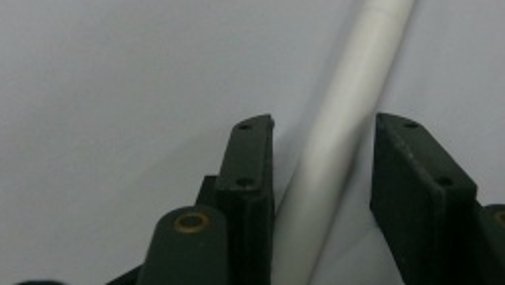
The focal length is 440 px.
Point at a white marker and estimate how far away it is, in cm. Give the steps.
Pixel: (312, 201)
Edge pixels: (308, 140), (351, 156)
Span in the image = sqrt((351 - 308)^2 + (156 - 140)^2) = 46 px
Real span: about 1.1 cm
Distance = focal length * real span / span in the image = 440 * 1.1 / 46 = 10.5 cm
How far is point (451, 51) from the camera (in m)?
0.124
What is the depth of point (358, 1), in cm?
13.0
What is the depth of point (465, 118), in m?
0.117
